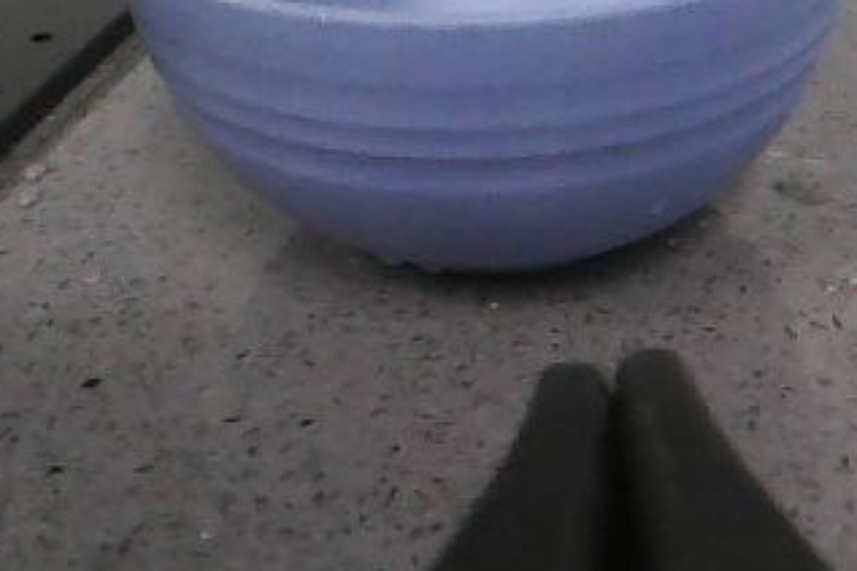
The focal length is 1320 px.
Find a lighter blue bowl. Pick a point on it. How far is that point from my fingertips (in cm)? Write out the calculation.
Where the fingertips would meet: pixel (626, 456), depth ~ 11.7 cm
Lighter blue bowl: pixel (485, 28), depth ~ 20.2 cm
Forward = object depth - fingertip depth = 20.2 - 11.7 = 8.5 cm
Right of the fingertips ~ -2.1 cm
Down from the fingertips ~ -4.2 cm
Total distance = sqrt(forward**2 + right**2 + down**2) = sqrt(8.5**2 + (-2.1)**2 + (-4.2)**2) = 9.7 cm
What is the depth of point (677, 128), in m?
0.230
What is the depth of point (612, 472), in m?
0.093
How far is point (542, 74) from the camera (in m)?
0.210
